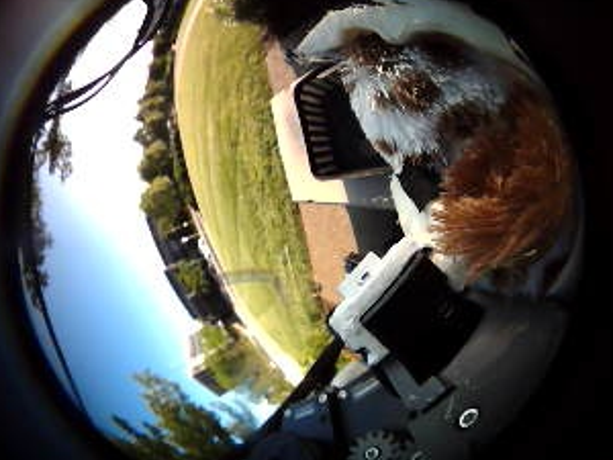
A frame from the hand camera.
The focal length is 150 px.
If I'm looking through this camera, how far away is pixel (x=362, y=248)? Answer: Around 133 centimetres
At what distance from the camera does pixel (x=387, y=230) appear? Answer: Around 109 centimetres
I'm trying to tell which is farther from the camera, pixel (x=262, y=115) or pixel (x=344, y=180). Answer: Pixel (x=262, y=115)
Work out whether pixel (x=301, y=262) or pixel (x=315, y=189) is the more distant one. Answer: Pixel (x=301, y=262)
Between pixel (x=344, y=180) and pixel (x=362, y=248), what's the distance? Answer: Around 88 centimetres
